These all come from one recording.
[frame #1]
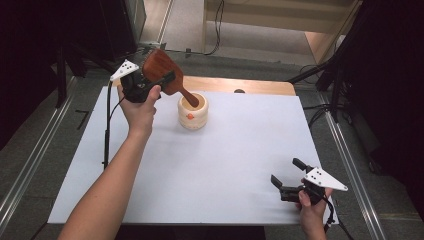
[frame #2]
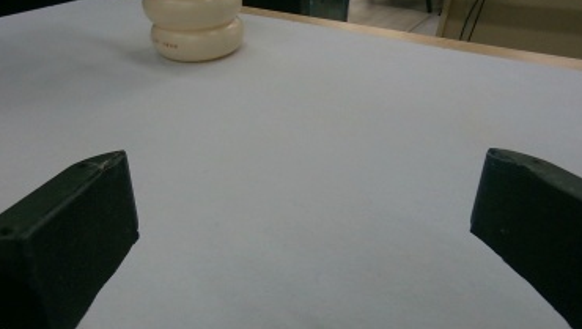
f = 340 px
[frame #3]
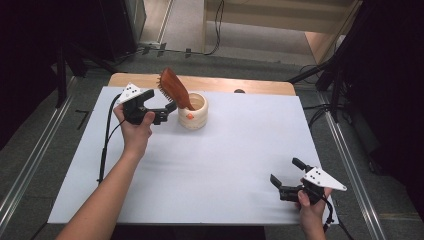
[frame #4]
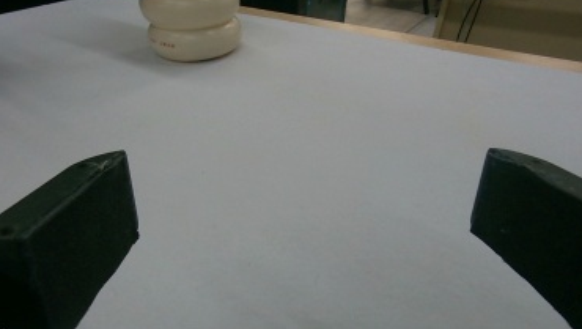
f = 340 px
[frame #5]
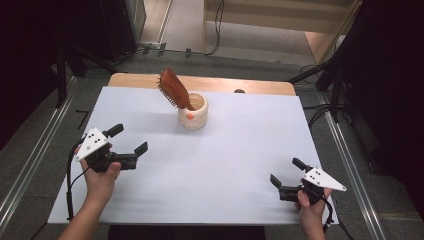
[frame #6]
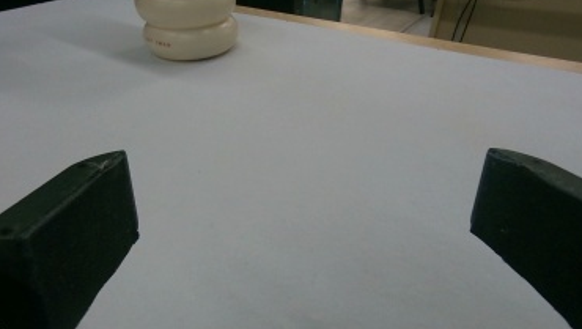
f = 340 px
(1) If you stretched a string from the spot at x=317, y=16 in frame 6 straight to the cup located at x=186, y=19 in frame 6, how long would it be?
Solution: 71.7 inches
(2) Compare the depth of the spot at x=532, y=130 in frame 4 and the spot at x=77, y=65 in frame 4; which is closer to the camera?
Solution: The spot at x=532, y=130 in frame 4
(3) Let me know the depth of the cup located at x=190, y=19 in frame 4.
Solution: 12.9 inches
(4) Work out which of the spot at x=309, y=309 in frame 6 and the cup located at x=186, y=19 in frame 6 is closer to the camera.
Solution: The spot at x=309, y=309 in frame 6
